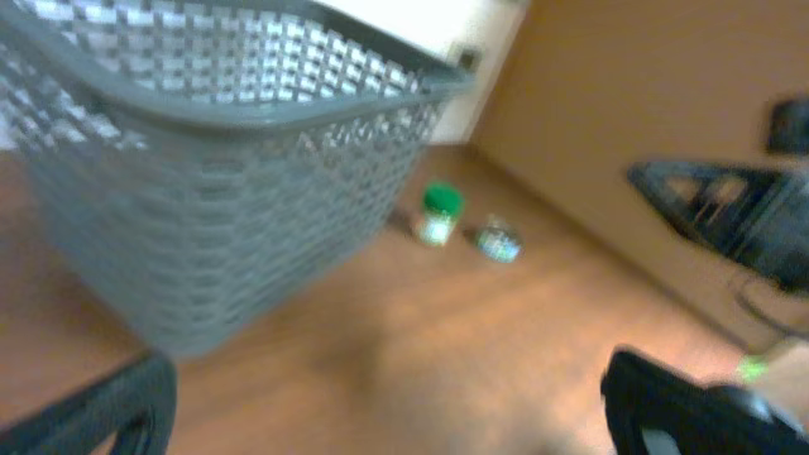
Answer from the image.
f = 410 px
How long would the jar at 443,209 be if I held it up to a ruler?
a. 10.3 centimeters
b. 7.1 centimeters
a
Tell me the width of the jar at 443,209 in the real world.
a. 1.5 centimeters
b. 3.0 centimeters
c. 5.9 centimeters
c
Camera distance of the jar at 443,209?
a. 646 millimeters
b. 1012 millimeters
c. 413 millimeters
a
